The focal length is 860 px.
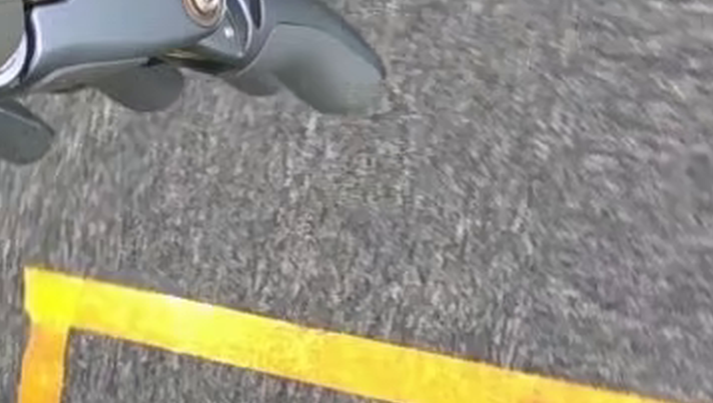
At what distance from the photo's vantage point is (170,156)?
1.721 feet

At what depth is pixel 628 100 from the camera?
49.1cm

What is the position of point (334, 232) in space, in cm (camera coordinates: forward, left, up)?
(51.3, 1.4, -1.8)

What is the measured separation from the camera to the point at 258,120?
0.518 meters

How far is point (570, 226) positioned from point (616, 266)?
31 mm

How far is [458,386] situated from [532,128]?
0.482 ft

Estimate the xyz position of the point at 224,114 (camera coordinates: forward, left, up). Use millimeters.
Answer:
(520, 80, 52)

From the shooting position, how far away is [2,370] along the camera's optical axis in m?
0.542

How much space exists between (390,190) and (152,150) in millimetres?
146

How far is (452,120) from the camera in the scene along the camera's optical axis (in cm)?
50.3

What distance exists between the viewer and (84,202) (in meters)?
0.532

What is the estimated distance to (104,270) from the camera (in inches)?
20.91

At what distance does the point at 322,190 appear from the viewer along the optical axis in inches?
20.22

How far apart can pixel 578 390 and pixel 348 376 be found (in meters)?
0.124

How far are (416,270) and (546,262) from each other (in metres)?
0.068

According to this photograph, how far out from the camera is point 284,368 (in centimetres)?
51.8

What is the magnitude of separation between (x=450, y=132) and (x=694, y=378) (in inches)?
7.12

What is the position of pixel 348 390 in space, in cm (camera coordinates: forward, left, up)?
(51.3, 0.5, -11.2)
